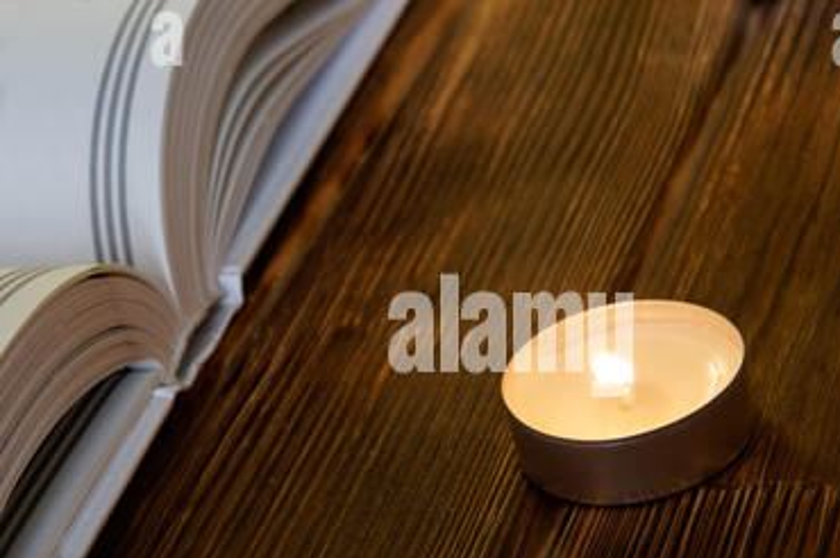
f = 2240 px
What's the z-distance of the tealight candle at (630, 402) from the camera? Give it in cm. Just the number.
35.1
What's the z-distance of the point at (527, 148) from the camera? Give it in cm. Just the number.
43.1
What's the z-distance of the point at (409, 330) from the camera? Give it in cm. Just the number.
39.1
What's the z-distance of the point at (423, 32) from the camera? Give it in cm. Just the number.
47.4
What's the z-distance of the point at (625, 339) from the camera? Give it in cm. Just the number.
36.4
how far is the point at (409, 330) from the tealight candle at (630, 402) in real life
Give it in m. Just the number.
0.056
